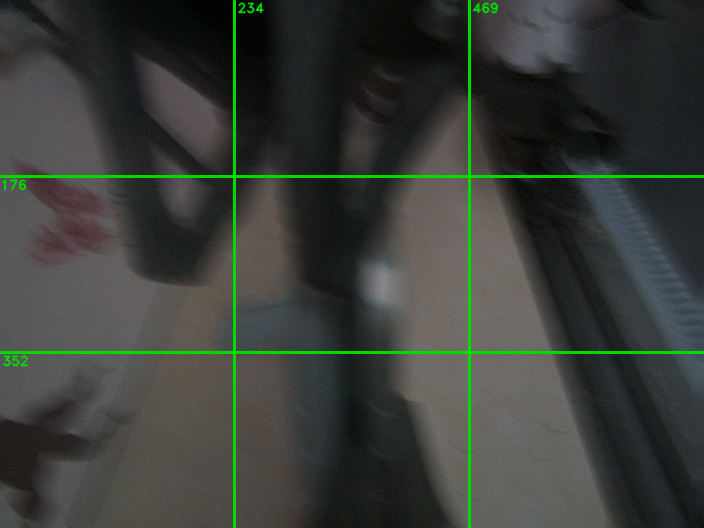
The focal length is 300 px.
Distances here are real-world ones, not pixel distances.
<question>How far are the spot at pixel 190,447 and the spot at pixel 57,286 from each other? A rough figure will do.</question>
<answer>0.37 metres</answer>
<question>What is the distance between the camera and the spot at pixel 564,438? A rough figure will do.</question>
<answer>0.27 metres</answer>
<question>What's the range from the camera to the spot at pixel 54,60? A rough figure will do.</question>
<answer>0.63 metres</answer>
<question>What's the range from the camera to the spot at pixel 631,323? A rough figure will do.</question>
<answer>0.28 metres</answer>
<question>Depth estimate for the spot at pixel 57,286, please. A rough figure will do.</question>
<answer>0.57 metres</answer>
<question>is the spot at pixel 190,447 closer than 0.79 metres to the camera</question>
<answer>yep</answer>
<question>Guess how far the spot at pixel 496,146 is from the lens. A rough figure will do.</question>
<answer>0.46 metres</answer>
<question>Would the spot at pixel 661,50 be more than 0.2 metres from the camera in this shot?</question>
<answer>yep</answer>
